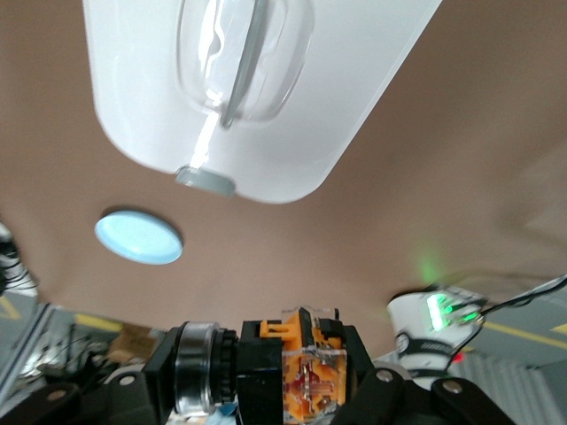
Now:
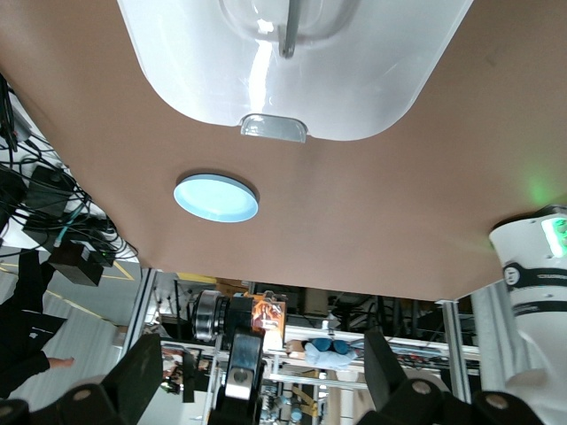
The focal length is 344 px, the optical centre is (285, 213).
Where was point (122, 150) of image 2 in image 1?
[50, 174]
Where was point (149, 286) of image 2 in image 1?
[39, 327]
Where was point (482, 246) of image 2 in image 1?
[380, 314]
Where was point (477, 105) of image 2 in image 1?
[380, 192]
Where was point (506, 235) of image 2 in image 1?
[400, 306]
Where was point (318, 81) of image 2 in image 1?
[249, 151]
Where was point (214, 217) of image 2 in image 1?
[134, 256]
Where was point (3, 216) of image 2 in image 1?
out of view
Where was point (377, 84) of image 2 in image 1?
[295, 162]
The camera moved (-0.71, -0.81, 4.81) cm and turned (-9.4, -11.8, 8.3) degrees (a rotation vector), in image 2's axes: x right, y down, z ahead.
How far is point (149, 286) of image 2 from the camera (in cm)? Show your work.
Same point in image 1: (39, 327)
Lens distortion: small
Without the rotation = (39, 327) rotated by (9.4, 11.8, -8.3) degrees = (153, 283)
Parallax in x = 153 − 149 = 4 px, too small to triangulate
Estimated depth ≈ 126.4 cm
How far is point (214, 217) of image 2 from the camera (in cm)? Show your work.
Same point in image 1: (134, 256)
Lens distortion: small
Without the rotation = (134, 256) rotated by (9.4, 11.8, -8.3) degrees = (217, 213)
Parallax in y = 213 − 217 = -4 px, too small to triangulate
Estimated depth ≈ 81.7 cm
